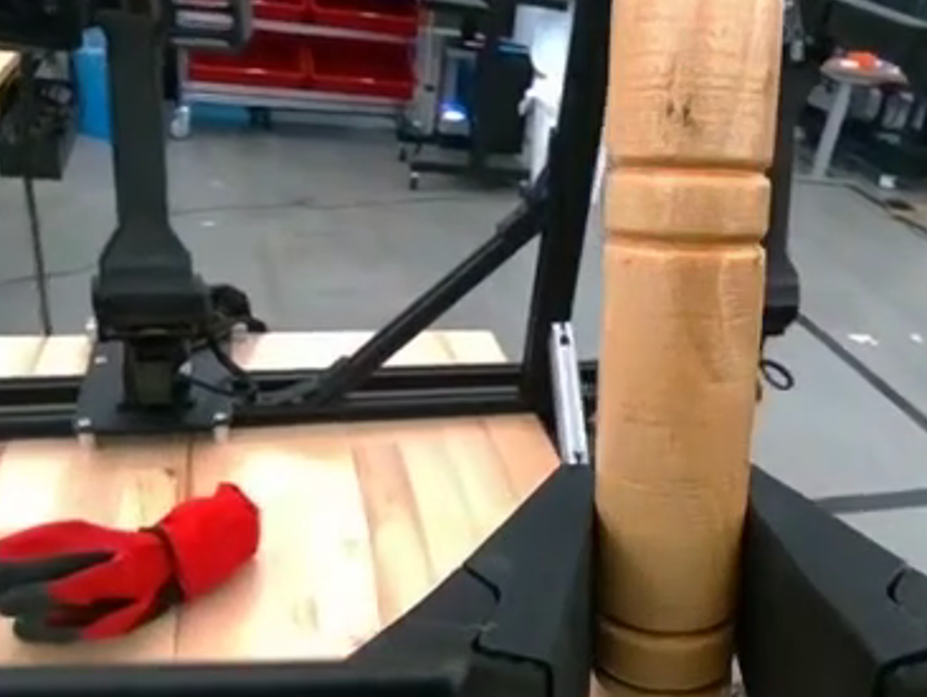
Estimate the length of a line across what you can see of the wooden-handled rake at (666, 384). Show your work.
Actual size: about 1.6 cm
Endpoints: (602, 380), (759, 390)
Apparent size = sqrt((759 - 602)^2 + (390 - 380)^2) = 157 px
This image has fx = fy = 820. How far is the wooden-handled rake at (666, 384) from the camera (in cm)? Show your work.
Distance from the camera = focal length * actual size / apparent size = 820 * 1.6 / 157 = 8.4 cm
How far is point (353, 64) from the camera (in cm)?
454.9
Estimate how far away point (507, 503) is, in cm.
73.7
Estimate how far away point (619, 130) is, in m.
0.083
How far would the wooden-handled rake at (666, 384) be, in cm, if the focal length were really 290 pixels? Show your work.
Distance from the camera = focal length * actual size / apparent size = 290 * 1.6 / 157 = 3.0 cm
